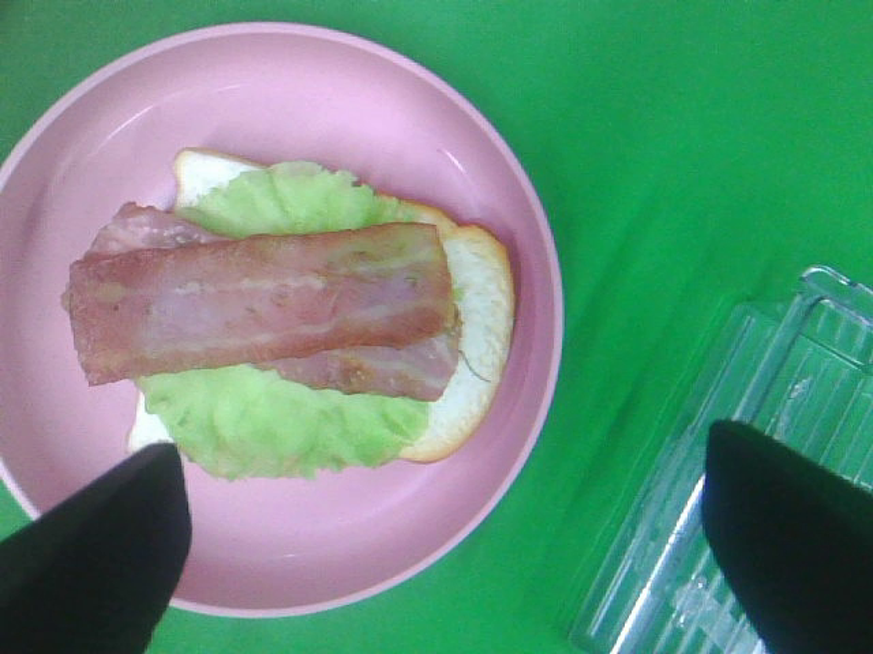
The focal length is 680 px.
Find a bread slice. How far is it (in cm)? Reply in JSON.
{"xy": [474, 252], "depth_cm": 25.9}
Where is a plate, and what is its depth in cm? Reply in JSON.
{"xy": [265, 91], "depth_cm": 25.0}
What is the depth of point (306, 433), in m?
0.251
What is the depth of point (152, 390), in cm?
23.7
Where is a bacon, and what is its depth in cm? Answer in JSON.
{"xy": [255, 299], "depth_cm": 23.5}
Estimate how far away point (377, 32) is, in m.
0.267
